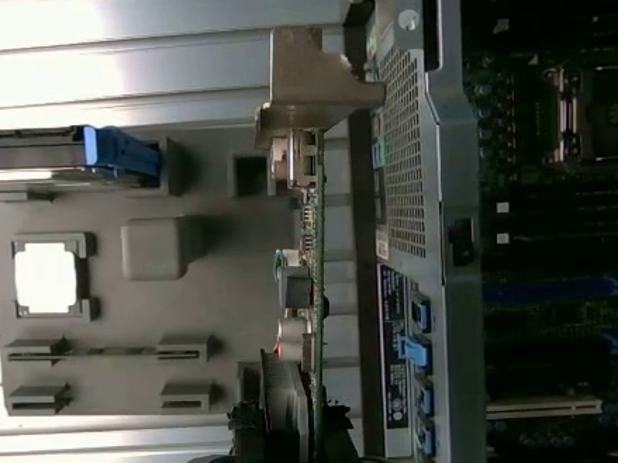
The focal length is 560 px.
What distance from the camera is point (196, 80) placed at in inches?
15.50

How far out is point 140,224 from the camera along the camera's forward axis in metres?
0.25

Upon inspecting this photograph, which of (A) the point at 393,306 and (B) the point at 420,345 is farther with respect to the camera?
(A) the point at 393,306

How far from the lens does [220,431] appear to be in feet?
1.33

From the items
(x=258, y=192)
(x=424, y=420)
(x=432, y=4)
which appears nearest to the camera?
(x=432, y=4)

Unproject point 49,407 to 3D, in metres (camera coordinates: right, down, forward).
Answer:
(-0.183, 0.124, 0.368)

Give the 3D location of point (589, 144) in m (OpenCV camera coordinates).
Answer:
(0.185, -0.057, 0.387)

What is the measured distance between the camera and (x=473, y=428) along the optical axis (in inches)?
9.51

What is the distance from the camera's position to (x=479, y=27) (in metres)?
0.38

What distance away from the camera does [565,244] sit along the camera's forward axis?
392 millimetres

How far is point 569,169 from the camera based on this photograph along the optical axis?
0.39 m

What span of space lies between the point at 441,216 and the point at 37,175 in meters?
0.18

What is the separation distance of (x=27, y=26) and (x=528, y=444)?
465 mm

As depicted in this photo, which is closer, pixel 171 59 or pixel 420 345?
pixel 420 345

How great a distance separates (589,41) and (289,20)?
19.8cm

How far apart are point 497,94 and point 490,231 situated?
0.09 metres

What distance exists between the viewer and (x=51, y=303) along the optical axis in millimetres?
374

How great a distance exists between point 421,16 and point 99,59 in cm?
24.5

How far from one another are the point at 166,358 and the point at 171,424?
0.218 feet

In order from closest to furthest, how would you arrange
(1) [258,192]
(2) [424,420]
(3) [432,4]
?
(3) [432,4], (2) [424,420], (1) [258,192]

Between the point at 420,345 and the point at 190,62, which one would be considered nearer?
the point at 420,345

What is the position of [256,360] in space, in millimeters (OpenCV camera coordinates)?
(-38, 95, 401)

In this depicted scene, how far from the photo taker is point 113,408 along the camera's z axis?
0.39 meters
